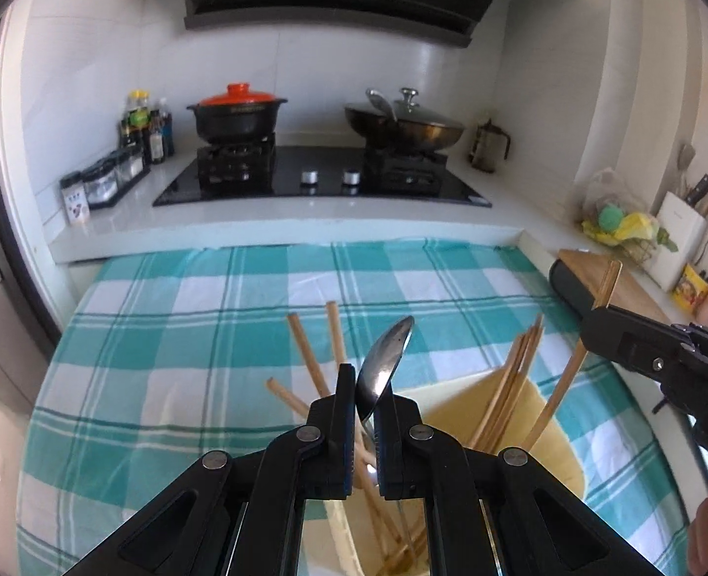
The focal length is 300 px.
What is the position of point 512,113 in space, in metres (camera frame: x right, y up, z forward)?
(0.540, 0.606, 0.822)

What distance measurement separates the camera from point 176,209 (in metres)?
0.498

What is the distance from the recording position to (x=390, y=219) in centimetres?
53.3

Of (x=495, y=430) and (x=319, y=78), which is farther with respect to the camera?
(x=319, y=78)

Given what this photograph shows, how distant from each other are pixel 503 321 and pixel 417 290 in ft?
0.481

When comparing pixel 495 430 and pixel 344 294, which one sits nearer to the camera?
pixel 495 430

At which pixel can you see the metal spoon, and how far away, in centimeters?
[386,364], 9.7 centimeters

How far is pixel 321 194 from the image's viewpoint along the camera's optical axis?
1.896 ft

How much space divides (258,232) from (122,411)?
353 millimetres

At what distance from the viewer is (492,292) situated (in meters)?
0.487

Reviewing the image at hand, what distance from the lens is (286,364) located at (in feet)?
1.106

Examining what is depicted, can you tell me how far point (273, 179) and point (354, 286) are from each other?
335 mm

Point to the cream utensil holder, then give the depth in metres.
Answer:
(556,443), 0.161 metres

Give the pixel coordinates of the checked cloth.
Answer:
[191, 344]

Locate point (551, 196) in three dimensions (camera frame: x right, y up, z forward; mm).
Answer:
(572, 273, 725)

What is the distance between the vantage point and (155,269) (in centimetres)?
43.6

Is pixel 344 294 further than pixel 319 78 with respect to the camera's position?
No

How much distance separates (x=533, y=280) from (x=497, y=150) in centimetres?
61.0

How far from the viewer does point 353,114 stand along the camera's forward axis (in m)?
0.648

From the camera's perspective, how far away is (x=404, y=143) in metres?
0.638
